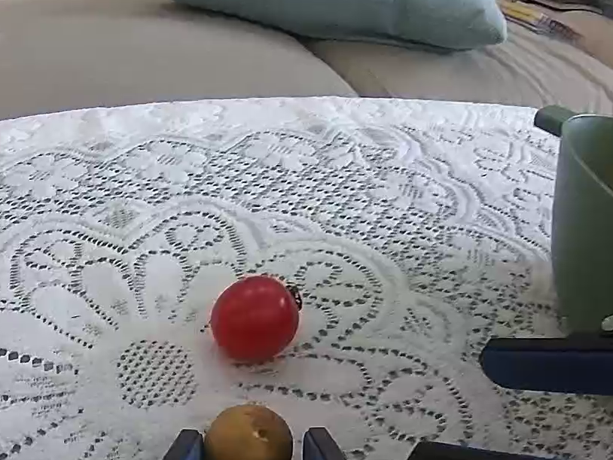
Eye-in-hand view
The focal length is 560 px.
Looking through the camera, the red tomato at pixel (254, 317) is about 8 inches away.
